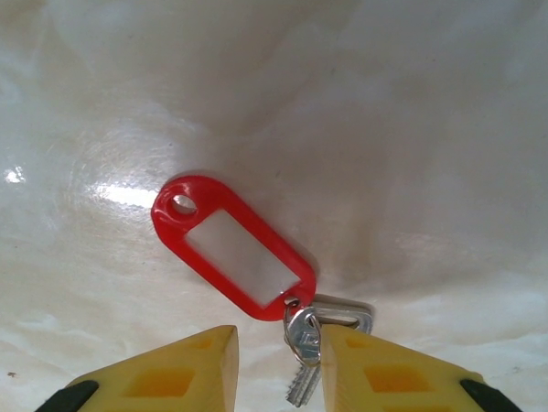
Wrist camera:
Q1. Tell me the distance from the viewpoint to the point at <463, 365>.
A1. 11.7 centimeters

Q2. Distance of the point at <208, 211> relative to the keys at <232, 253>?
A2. 1.3 centimeters

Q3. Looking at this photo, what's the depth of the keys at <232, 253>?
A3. 9.2 centimeters

